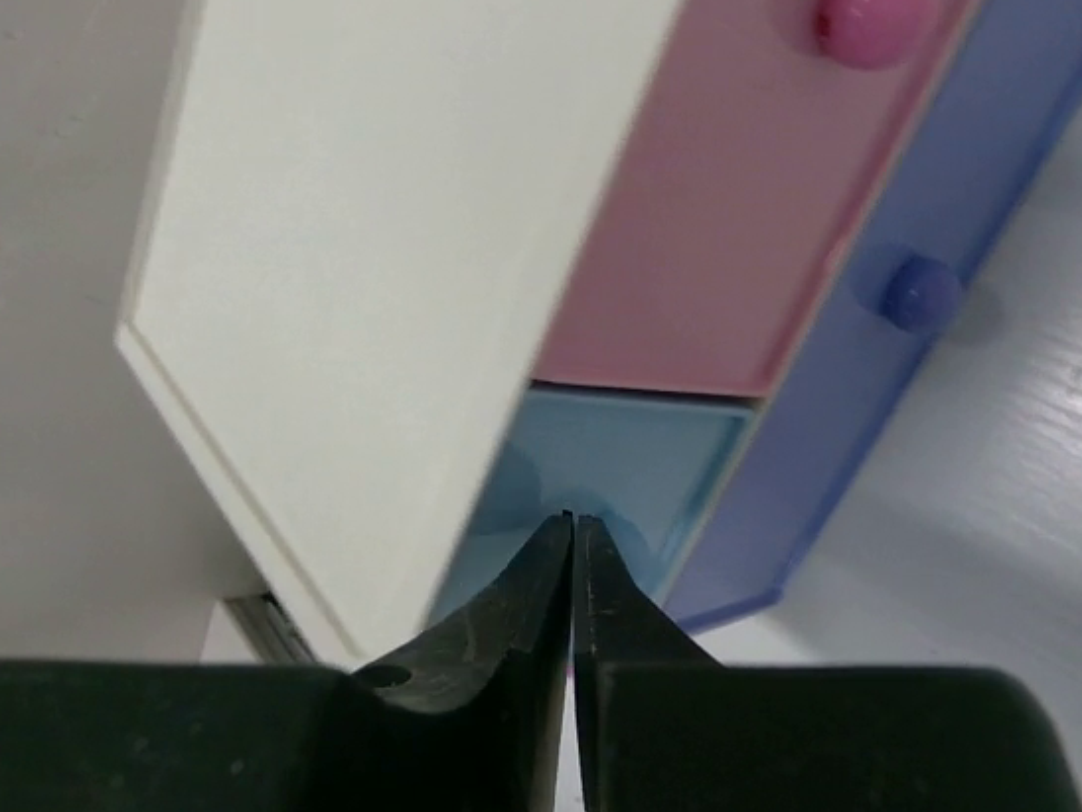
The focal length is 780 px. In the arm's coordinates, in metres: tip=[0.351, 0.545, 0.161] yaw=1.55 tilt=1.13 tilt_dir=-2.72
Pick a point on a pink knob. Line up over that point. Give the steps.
Pink knob: pixel (873, 6)
Spot straight below the gripper: (573, 534)
Gap right in the image ~ 0.060 m
Gap up in the image ~ 0.083 m
Image right, in the arm's axes = (cos(yaw), sin(yaw)) = (cos(1.55), sin(1.55)) = (0.021, 1.000)
Image up, in the arm's axes = (-sin(yaw), cos(yaw)) = (-1.000, 0.021)
Move = gap right * image right + gap up * image up = 0.060 * (0.021, 1.000) + 0.083 * (-1.000, 0.021) = (-0.082, 0.062) m
New position = tip + move = (0.351, 0.545) + (-0.082, 0.062) = (0.269, 0.607) m
Length of the move = sqrt((-0.082)**2 + 0.062**2) = 0.103 m
Lined up before moving (within 0.02 m)? 0.103 >= 0.02, so no
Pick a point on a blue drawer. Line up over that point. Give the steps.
Blue drawer: pixel (1049, 24)
Spot straight below the gripper: (573, 534)
Gap right in the image ~ 0.067 m
Gap up in the image ~ 0.117 m
Image right, in the arm's axes = (cos(yaw), sin(yaw)) = (cos(1.55), sin(1.55)) = (0.021, 1.000)
Image up, in the arm's axes = (-sin(yaw), cos(yaw)) = (-1.000, 0.021)
Move = gap right * image right + gap up * image up = 0.067 * (0.021, 1.000) + 0.117 * (-1.000, 0.021) = (-0.116, 0.069) m
New position = tip + move = (0.351, 0.545) + (-0.116, 0.069) = (0.235, 0.614) m
Length of the move = sqrt((-0.116)**2 + 0.069**2) = 0.135 m
Lined up before moving (within 0.02 m)? 0.135 >= 0.02, so no
